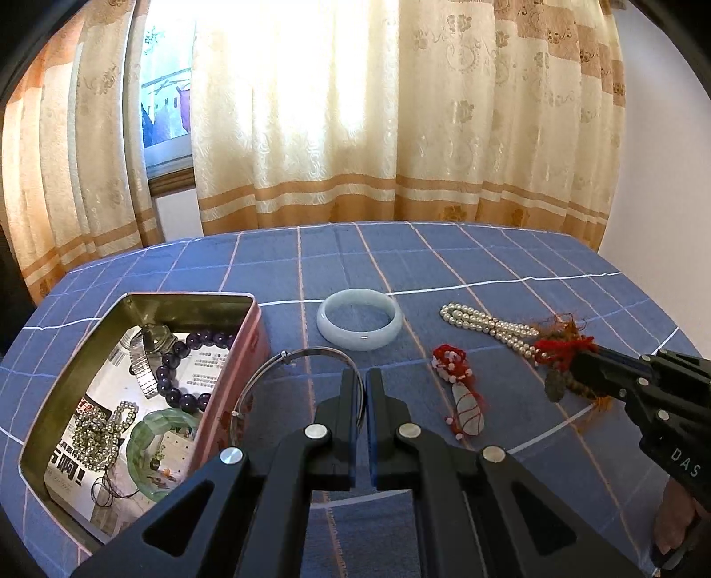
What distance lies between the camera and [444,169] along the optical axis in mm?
713

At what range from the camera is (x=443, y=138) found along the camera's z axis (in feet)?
2.156

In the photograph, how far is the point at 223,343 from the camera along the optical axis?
19.8 centimetres

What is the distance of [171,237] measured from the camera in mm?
715

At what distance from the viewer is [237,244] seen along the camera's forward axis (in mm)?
356

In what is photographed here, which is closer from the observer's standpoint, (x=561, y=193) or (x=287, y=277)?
(x=287, y=277)

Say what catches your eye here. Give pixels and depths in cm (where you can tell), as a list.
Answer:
- red-corded stone pendant (462, 400): 16.5 cm
- window (167, 98)
- pearl necklace (489, 327)
- metal bead chain (100, 438)
- watch (147, 347): 18.0 cm
- green bangle (148, 437)

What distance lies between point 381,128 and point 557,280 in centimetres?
56.9

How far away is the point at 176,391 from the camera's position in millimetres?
153

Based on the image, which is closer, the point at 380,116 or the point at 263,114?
the point at 263,114

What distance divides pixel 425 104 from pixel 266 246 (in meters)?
0.631

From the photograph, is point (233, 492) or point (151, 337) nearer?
point (233, 492)

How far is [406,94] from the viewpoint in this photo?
575 mm

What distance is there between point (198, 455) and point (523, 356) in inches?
9.59

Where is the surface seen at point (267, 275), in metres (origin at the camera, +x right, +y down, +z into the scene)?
(-0.102, -0.035, 0.294)

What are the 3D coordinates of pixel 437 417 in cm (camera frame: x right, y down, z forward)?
(5.1, 7.2, 16.1)

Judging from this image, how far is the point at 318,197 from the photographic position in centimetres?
67.8

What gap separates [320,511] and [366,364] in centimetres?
11.1
